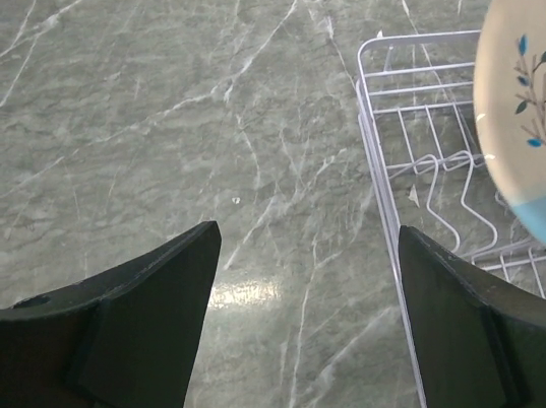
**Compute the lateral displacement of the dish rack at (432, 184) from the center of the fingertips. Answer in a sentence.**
For the fingers to line up with the dish rack, the hand should shift 11 cm to the right.

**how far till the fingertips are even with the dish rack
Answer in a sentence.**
The remaining forward travel before the fingers are even with the dish rack is 18 cm.

